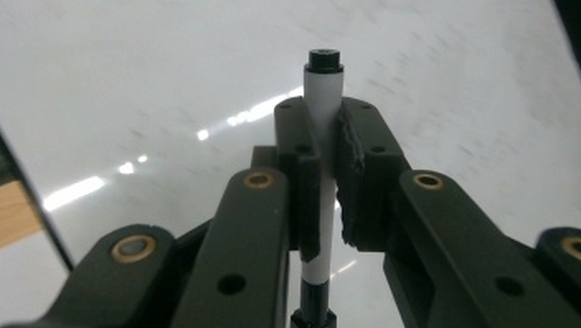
- distance from camera to the surface at (482, 86) in centimeters? No need to be exact. Spell it out.
- twenty-five centimetres
- Need depth of the surface at (349, 282) from the camera. Report lengths in centimeters. No need to be exact. Spell it out.
- nineteen centimetres
- What's the distance from my viewpoint to the surface at (533, 183) in centimeters? No need to be exact. Spell it out.
- twenty-six centimetres
- Which one is more in the foreground, the surface at (71, 119) or the surface at (360, 93)?
- the surface at (71, 119)
- Camera distance of the surface at (557, 285) in centimeters? No need to be exact. Spell it out.
- six centimetres
- Estimate how far from the lens the surface at (144, 76) is. Report lengths in centimeters. No need to be exact. Spell it out.
- sixteen centimetres
